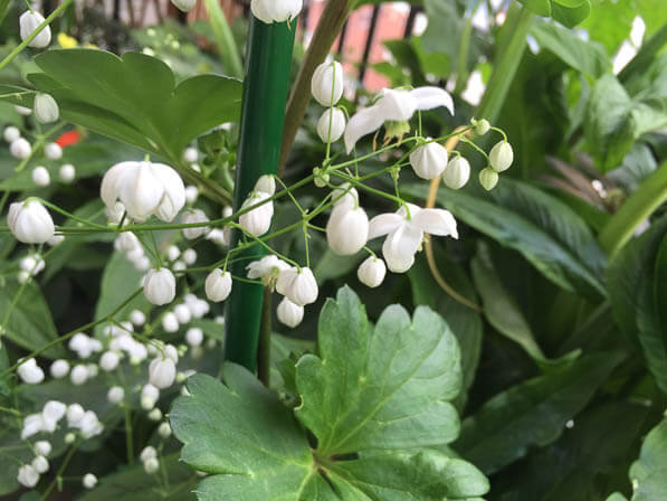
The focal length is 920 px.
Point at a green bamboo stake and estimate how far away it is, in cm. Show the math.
Pixel: (258, 164)
Edge pixels: (238, 362), (275, 24)
Size in pixels = sqrt((275 - 238)^2 + (362 - 24)^2) = 340 px
True size ≈ 8.2 cm
Depth = focal length * true size / size in pixels = 920 * 8.2 / 340 = 22.2 cm
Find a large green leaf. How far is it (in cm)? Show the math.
Pixel: (531, 412)
Edge pixels: (464, 456), (618, 356)
Size in pixels = sqrt((618 - 464)^2 + (456 - 356)^2) = 184 px
True size ≈ 6.8 cm
Depth = focal length * true size / size in pixels = 920 * 6.8 / 184 = 34.0 cm
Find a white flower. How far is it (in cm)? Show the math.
Pixel: (394, 110)
Edge pixels: (345, 130), (445, 91)
Size in pixels = sqrt((445 - 345)^2 + (130 - 91)^2) = 107 px
True size ≈ 2.2 cm
Depth = focal length * true size / size in pixels = 920 * 2.2 / 107 = 18.9 cm
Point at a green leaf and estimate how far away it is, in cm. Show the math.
Pixel: (137, 98)
Edge pixels: (30, 76), (236, 119)
Size in pixels = sqrt((236 - 30)^2 + (119 - 76)^2) = 210 px
True size ≈ 5.2 cm
Depth = focal length * true size / size in pixels = 920 * 5.2 / 210 = 22.8 cm
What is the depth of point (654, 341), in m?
0.335
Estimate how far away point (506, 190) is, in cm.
38.0
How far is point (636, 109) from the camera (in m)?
0.357
